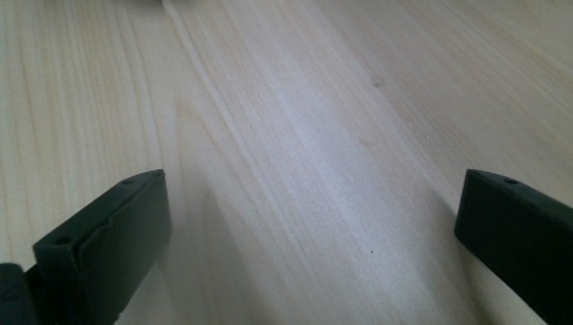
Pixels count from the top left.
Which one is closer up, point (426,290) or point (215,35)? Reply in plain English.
Between point (426,290) and point (215,35), the one more in the foreground is point (426,290).

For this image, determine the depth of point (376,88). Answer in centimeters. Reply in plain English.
The camera is separated from point (376,88) by 12.3 cm.

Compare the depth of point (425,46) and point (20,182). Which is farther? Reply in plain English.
From the camera's viewpoint, the farther of point (425,46) and point (20,182) is point (425,46).

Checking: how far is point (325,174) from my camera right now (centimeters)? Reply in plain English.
Seen from the camera, point (325,174) lies at a depth of 10.5 cm.

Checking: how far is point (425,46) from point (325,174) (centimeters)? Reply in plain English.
As the crow flies, point (425,46) to point (325,174) is 8.1 cm.

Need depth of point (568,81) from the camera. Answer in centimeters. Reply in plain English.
Point (568,81) lies at roughly 12.4 cm from the camera.

